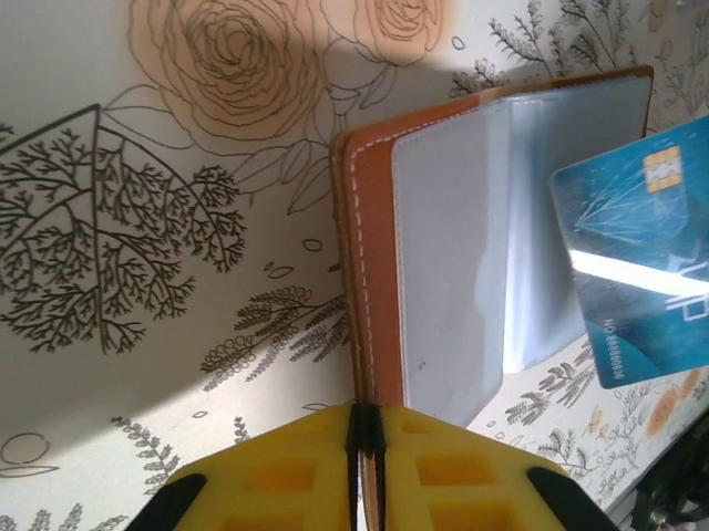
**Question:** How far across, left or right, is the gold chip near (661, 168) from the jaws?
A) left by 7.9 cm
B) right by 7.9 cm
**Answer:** B

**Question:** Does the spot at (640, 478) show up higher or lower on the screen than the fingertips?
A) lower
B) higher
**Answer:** A

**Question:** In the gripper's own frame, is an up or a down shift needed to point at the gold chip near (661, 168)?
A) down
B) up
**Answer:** B

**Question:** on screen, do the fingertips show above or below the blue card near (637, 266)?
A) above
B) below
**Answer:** B

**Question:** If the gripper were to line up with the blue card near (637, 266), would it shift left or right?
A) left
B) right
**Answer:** B

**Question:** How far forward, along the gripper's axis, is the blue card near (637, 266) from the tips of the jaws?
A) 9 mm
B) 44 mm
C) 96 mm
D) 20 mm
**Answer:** B

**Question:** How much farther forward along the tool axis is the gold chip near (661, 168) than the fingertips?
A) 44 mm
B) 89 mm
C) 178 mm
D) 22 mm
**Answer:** A

